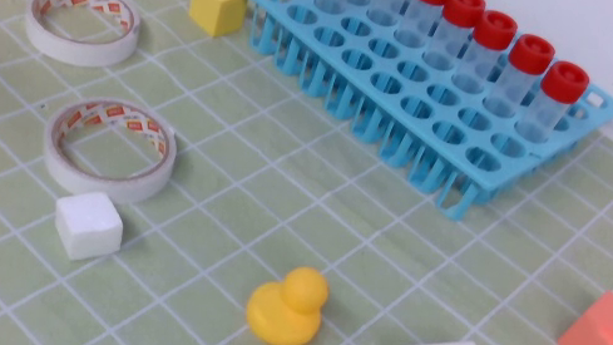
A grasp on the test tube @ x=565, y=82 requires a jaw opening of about 2.5 cm.
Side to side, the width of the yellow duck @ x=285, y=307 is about 5.2 cm.
